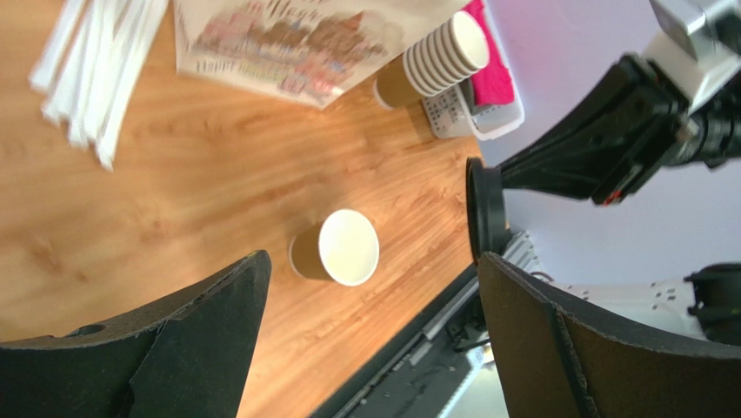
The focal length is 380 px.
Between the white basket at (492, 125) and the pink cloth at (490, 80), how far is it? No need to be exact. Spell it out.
ninety-two millimetres
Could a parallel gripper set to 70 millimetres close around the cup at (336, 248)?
no
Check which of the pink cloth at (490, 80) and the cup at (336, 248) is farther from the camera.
the pink cloth
